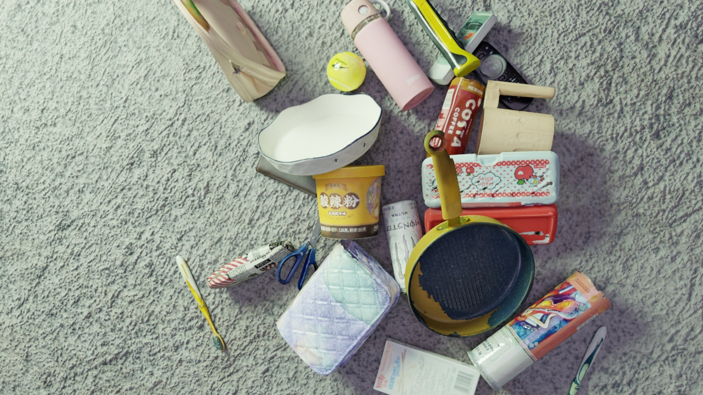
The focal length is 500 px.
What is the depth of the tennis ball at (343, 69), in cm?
85.0
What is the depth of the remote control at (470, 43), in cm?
82.2
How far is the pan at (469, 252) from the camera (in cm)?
71.5
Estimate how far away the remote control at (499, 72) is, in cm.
82.2
